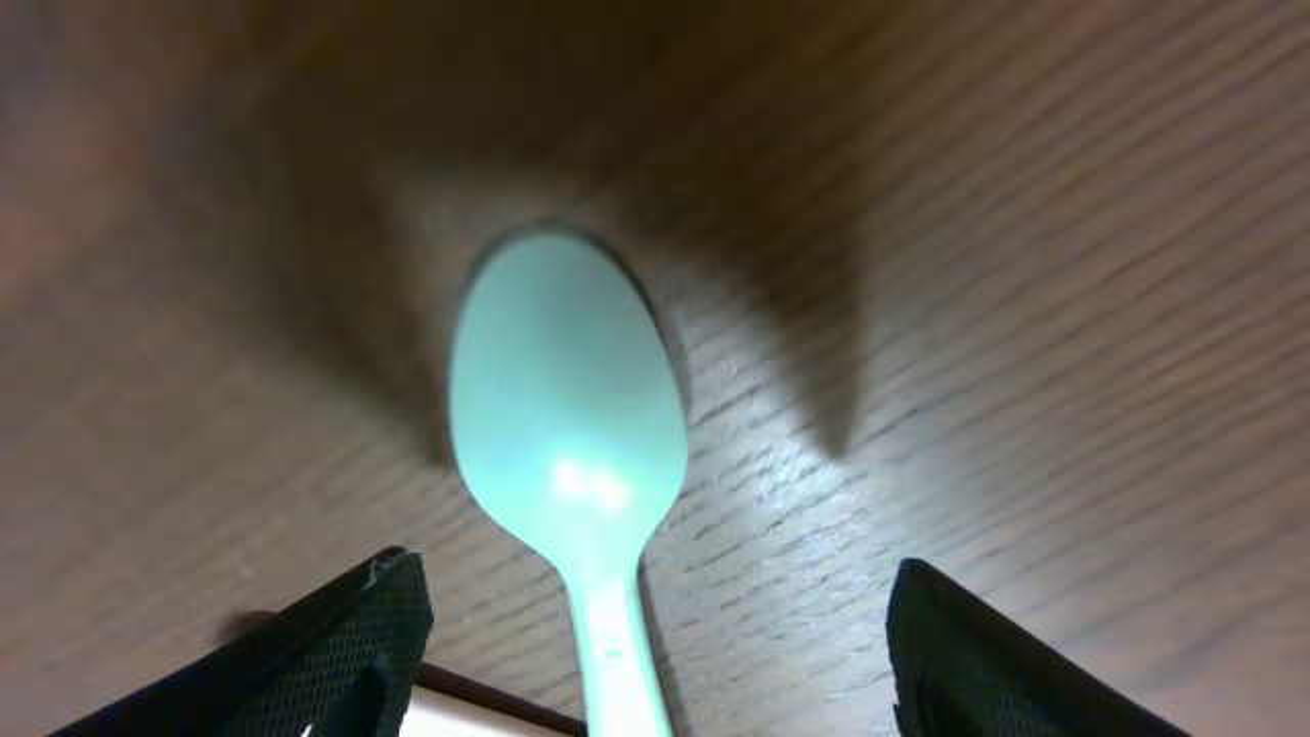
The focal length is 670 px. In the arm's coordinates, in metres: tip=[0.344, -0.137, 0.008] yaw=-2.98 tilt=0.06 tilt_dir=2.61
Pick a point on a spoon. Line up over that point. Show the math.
Spoon: pixel (565, 406)
Going straight down, the gripper lands at: (645, 550)
Gap right in the image: about -0.011 m
Gap up in the image: about 0.026 m
Image right, in the arm's axes = (cos(yaw), sin(yaw)) = (cos(-2.98), sin(-2.98)) = (-0.987, -0.161)
Image up, in the arm's axes = (-sin(yaw), cos(yaw)) = (0.161, -0.987)
Move = gap right * image right + gap up * image up = -0.011 * (-0.987, -0.161) + 0.026 * (0.161, -0.987) = (0.015, -0.024) m
Target = tip + move = (0.344, -0.137) + (0.015, -0.024) = (0.359, -0.161) m
Distance to move = sqrt(0.015^2 + (-0.024)^2) = 0.028 m
Lined up before moving (within 0.02 m)? 0.028 >= 0.02, so no
